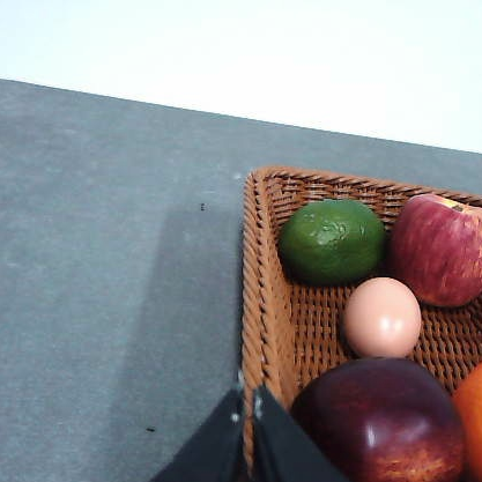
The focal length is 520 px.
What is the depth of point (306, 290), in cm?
36.0
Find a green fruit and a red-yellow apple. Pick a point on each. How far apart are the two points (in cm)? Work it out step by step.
Green fruit: at (332, 239), depth ≈ 33.3 cm
Red-yellow apple: at (444, 242), depth ≈ 32.7 cm
Gap in the image plane ≈ 6.8 cm
Depth gap = 33.3 - 32.7 = 0.6 cm
Distance = sqrt(gap in the image plane^2 + depth gap^2) = sqrt(6.8^2 + 0.6^2) = 6.8 cm
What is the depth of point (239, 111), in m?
0.698
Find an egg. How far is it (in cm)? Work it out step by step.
Location: (383, 309)
Opposite edges: (343, 317), (420, 317)
Span in the image = 420 - 343 = 77 px
Real span ≈ 4.1 cm
Distance from the camera = focal length * real span / span in the image = 520 * 4.1 / 77 = 27.7 cm
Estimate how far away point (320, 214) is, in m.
0.340
